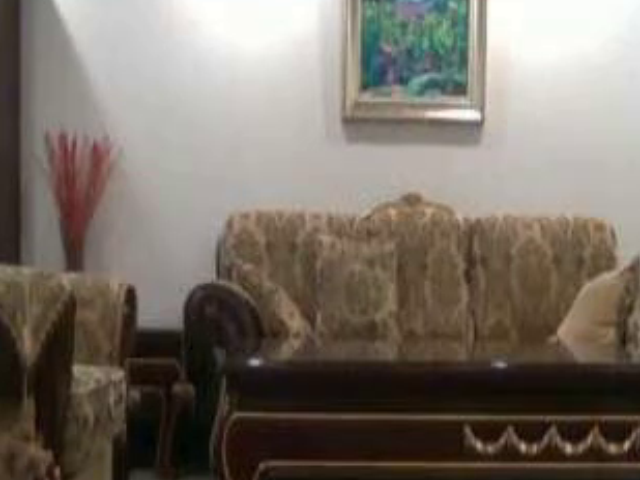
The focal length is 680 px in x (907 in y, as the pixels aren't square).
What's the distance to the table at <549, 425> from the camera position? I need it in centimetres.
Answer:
168.6
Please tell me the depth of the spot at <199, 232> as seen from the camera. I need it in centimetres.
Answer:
365.6
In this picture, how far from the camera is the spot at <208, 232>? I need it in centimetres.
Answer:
366.0
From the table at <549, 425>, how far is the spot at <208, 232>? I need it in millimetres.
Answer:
2335
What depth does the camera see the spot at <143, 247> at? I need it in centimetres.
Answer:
362.6
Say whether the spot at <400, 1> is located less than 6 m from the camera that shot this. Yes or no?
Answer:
yes
